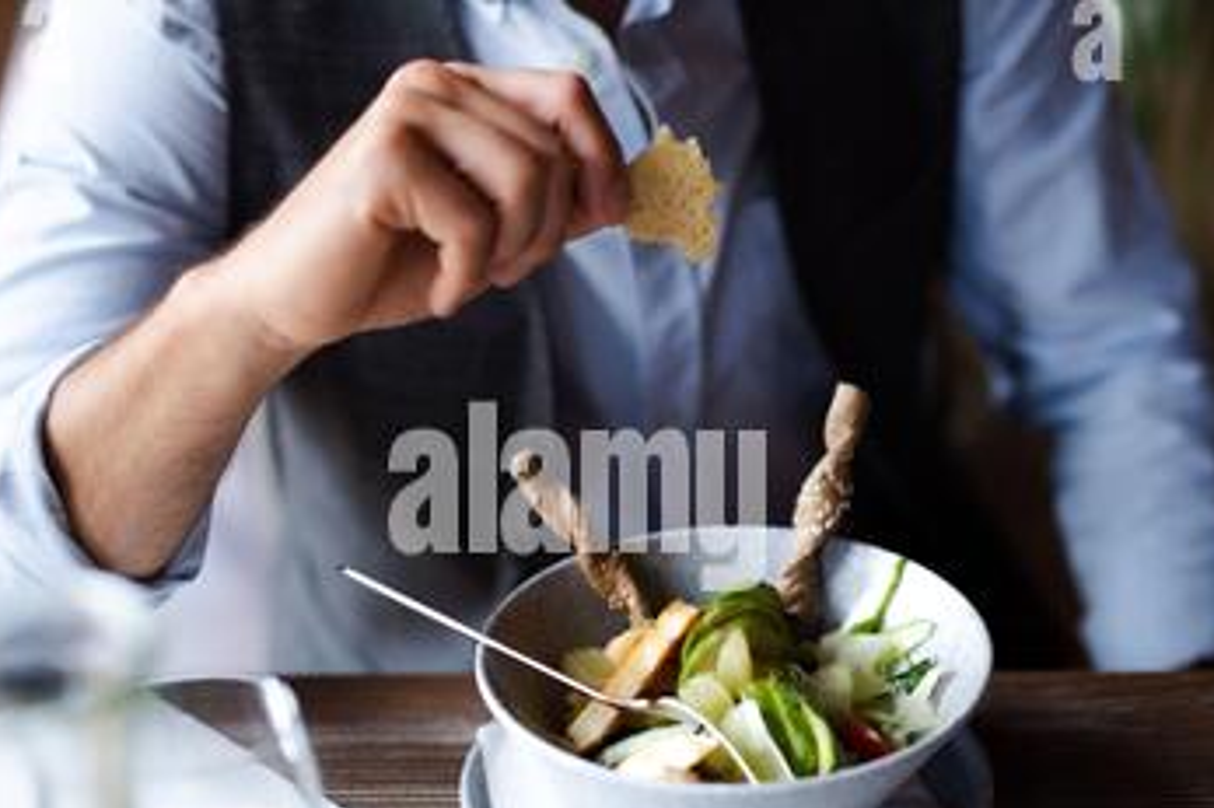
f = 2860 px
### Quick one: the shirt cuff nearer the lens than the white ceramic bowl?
no

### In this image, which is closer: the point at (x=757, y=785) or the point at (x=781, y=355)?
Comparing how far the point at (x=757, y=785) and the point at (x=781, y=355) are from the camera, the nearer is the point at (x=757, y=785).

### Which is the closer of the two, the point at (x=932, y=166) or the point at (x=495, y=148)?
Of the point at (x=932, y=166) and the point at (x=495, y=148), the lower depth value goes to the point at (x=495, y=148).

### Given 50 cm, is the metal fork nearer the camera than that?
no

